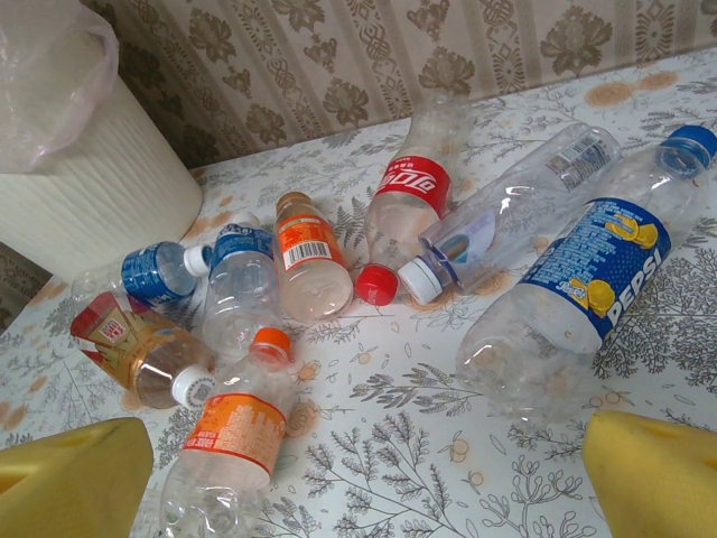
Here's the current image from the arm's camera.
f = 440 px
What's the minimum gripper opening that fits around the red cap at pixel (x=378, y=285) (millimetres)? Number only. 31
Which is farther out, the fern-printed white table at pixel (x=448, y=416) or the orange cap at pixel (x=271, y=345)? orange cap
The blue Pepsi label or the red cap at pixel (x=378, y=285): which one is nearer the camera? blue Pepsi label
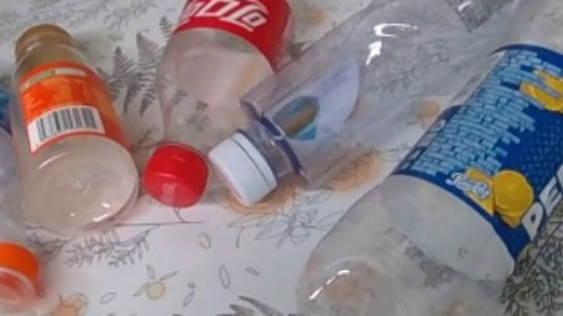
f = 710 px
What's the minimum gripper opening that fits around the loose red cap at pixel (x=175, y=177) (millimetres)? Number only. 30
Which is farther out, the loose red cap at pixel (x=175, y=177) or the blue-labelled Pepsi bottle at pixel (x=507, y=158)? loose red cap
